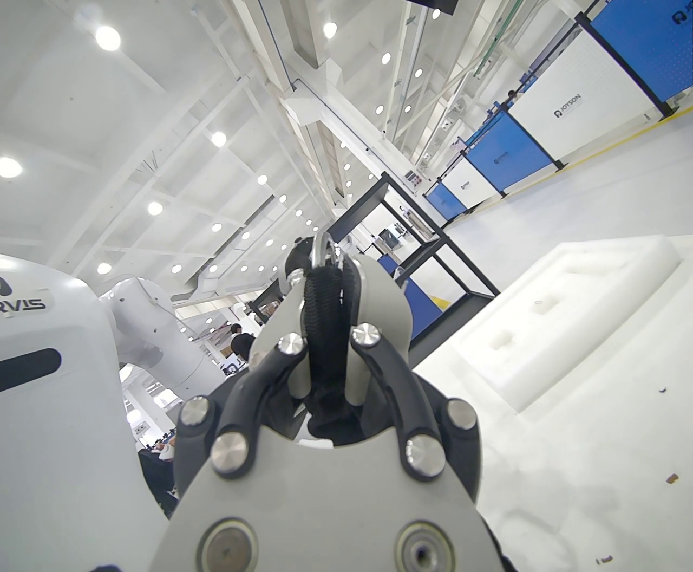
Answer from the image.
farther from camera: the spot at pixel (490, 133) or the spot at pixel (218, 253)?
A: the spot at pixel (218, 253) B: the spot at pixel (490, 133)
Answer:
A: the spot at pixel (218, 253)
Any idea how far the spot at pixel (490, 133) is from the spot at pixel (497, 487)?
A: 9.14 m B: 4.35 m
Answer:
B: 4.35 m
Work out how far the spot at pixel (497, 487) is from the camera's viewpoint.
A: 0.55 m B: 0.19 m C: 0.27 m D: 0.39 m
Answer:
C: 0.27 m
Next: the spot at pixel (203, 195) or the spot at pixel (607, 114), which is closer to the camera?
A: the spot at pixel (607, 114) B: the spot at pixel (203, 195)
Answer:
A: the spot at pixel (607, 114)
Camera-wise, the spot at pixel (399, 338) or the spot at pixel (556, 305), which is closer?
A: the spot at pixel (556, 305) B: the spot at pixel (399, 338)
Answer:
B: the spot at pixel (399, 338)
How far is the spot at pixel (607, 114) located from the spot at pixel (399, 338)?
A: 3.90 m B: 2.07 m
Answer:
A: 3.90 m
